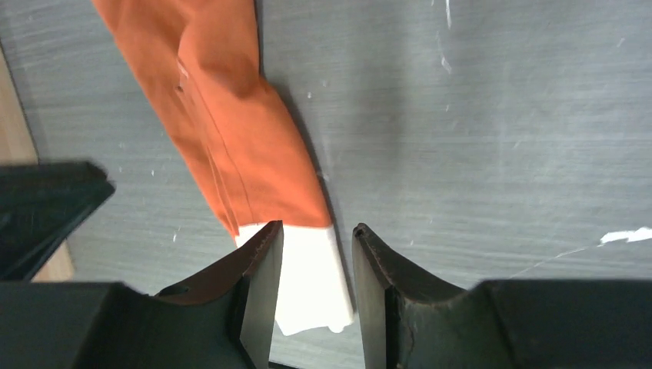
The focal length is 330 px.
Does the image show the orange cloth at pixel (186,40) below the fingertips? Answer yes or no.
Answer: no
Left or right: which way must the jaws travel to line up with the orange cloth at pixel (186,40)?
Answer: left
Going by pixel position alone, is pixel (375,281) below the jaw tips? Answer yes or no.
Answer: yes
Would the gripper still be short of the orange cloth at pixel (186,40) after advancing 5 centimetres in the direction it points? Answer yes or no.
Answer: yes
